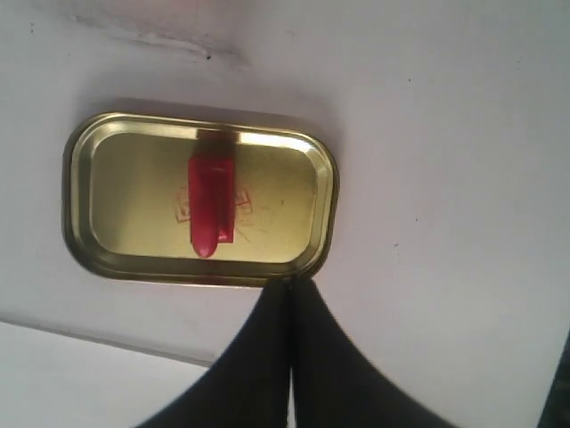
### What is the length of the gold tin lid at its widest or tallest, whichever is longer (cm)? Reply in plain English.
About 13.6 cm.

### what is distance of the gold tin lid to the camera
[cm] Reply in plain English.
About 22.5 cm from the camera.

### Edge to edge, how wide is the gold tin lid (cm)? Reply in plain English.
Looks like 8.6 cm.

